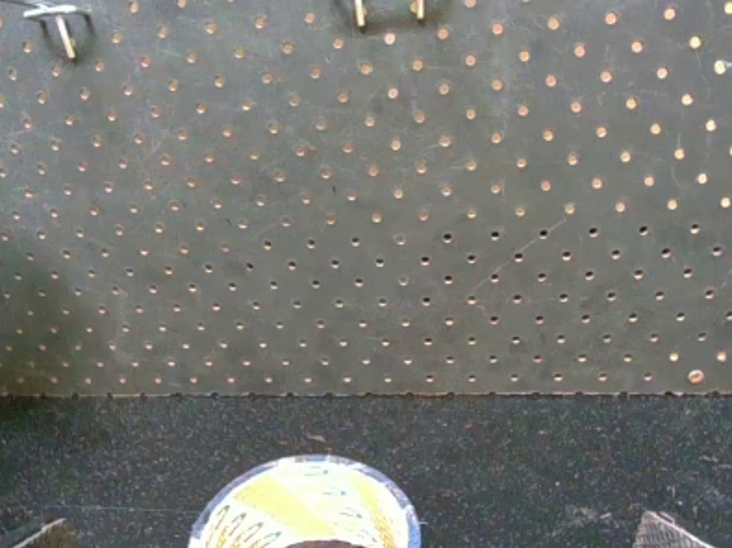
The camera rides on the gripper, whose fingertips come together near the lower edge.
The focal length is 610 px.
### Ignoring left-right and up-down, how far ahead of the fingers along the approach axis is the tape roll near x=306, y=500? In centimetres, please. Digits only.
13.4

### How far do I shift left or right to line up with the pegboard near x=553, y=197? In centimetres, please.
right: 10.1

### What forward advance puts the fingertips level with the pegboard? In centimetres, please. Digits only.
24.9

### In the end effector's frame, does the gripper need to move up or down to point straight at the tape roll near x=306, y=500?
down

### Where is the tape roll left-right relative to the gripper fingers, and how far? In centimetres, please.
left: 2.5

